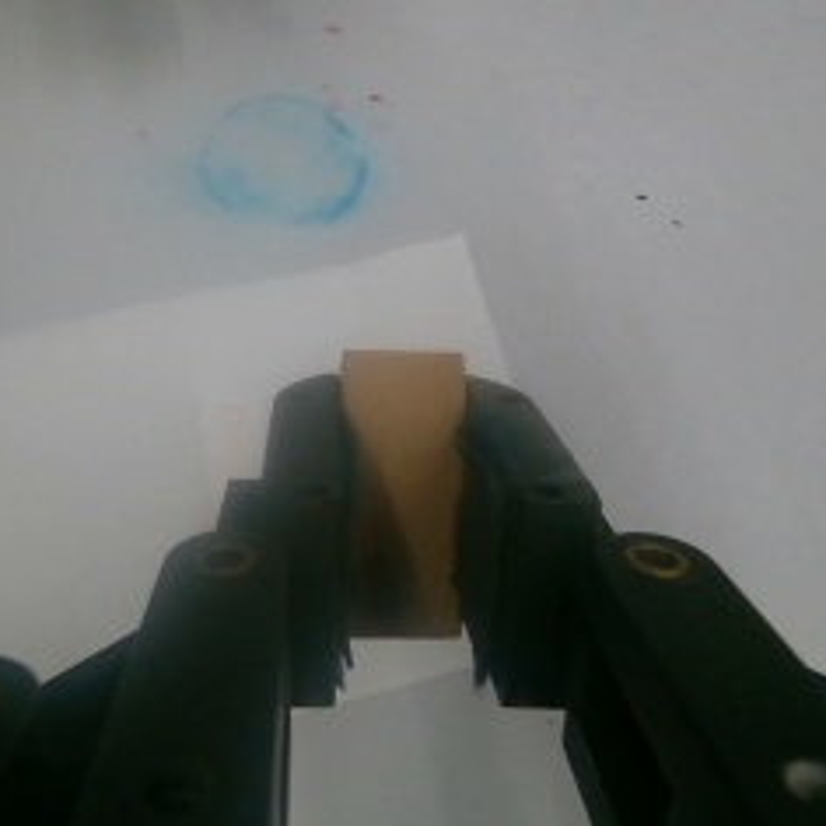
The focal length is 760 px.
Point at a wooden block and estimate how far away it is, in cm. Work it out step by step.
Pixel: (400, 386)
Edges: (404, 355), (404, 635)
Apparent size = 635 − 355 = 280 px
True size ≈ 3.6 cm
Distance from the camera = focal length × true size ÷ apparent size = 760 × 3.6 ÷ 280 = 9.8 cm
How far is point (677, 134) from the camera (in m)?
0.23
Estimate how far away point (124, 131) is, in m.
0.22
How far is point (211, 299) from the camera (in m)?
0.20
